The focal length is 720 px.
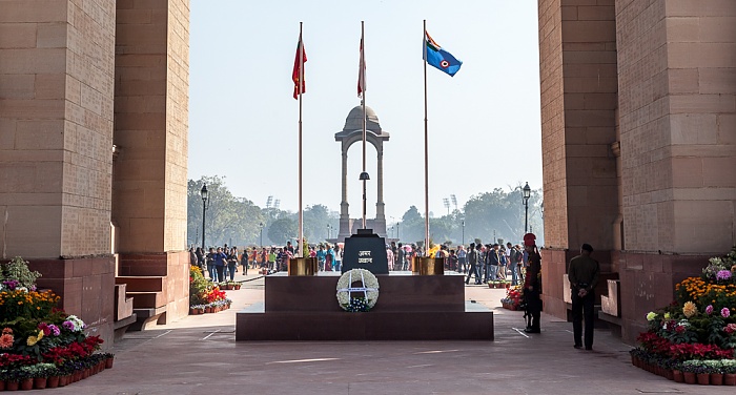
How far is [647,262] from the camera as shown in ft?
36.5

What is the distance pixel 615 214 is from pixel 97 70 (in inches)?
436

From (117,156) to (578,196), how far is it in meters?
10.2

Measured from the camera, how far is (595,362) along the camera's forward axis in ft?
34.0

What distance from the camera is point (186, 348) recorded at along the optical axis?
12.1 meters

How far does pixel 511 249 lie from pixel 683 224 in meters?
22.6

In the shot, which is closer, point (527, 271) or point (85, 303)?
point (85, 303)

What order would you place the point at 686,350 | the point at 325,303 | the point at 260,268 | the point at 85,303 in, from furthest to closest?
the point at 260,268 > the point at 325,303 > the point at 85,303 > the point at 686,350

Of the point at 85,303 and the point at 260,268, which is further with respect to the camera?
the point at 260,268

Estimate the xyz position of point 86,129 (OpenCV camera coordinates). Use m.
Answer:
(-4.30, -1.04, 11.06)

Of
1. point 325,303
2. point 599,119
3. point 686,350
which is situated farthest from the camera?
point 599,119

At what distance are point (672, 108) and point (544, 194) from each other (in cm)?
797

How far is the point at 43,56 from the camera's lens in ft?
33.7

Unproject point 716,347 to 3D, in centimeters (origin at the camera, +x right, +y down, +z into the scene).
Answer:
(422, 182, 877)

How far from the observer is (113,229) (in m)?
15.4

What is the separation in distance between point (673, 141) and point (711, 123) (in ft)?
1.96

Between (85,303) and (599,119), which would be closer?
(85,303)

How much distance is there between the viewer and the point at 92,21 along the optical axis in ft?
37.1

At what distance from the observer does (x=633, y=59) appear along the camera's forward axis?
12.0 m

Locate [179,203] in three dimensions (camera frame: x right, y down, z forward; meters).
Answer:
(-4.44, 0.14, 17.05)

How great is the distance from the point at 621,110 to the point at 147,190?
9810 millimetres

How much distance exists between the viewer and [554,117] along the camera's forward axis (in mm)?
17250

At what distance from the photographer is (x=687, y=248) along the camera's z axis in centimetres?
1030
